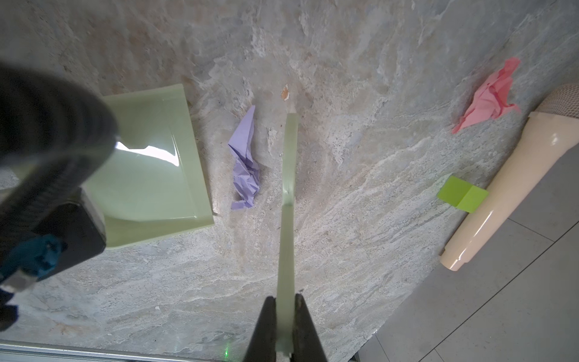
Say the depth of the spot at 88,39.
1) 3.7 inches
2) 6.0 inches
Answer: 2) 6.0 inches
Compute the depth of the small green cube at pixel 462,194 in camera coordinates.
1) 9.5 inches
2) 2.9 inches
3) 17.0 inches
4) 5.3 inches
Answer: 1) 9.5 inches
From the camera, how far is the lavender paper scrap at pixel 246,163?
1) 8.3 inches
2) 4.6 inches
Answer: 1) 8.3 inches
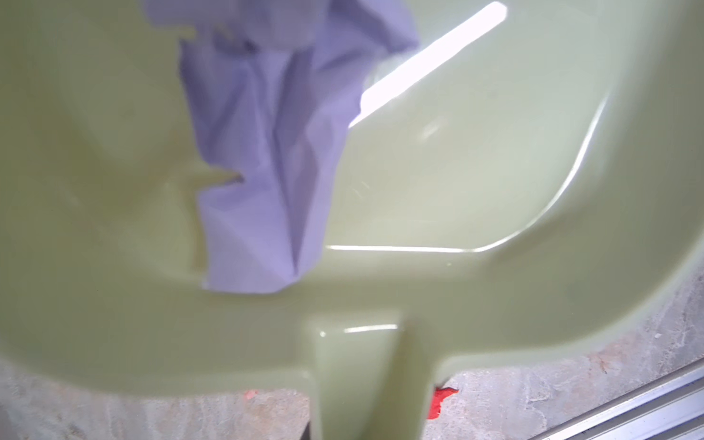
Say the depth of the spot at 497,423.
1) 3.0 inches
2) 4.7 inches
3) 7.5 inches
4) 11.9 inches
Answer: 4) 11.9 inches
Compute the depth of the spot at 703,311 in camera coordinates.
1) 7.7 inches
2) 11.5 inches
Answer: 2) 11.5 inches
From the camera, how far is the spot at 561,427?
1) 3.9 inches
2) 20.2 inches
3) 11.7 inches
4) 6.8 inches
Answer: 3) 11.7 inches
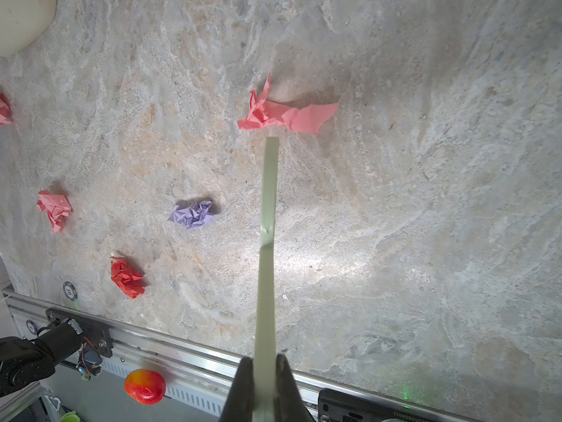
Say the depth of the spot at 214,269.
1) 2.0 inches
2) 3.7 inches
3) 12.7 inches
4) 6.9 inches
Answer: 3) 12.7 inches
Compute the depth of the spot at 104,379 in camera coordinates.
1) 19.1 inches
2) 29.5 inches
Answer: 1) 19.1 inches
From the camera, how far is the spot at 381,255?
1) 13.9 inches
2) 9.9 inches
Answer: 2) 9.9 inches
